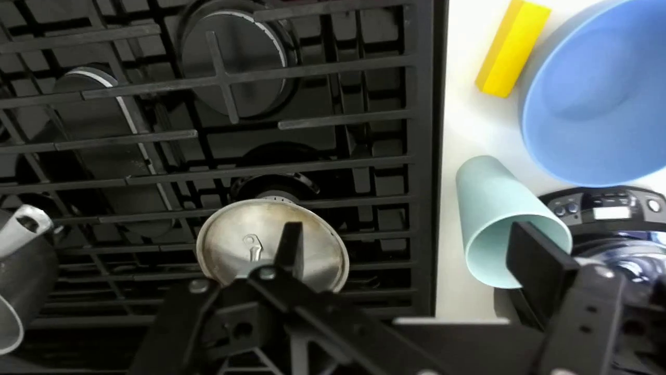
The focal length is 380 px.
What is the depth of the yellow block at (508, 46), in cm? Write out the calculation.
True size ~ 3.7 cm
Endpoints: (494, 40), (529, 56)
Size in pixels = sqrt((529 - 494)**2 + (56 - 40)**2) = 38 px
Distance = focal length * true size / size in pixels = 380 * 3.7 / 38 = 37.0 cm
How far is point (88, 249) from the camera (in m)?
0.510
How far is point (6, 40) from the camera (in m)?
0.375
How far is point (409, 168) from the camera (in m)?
0.415
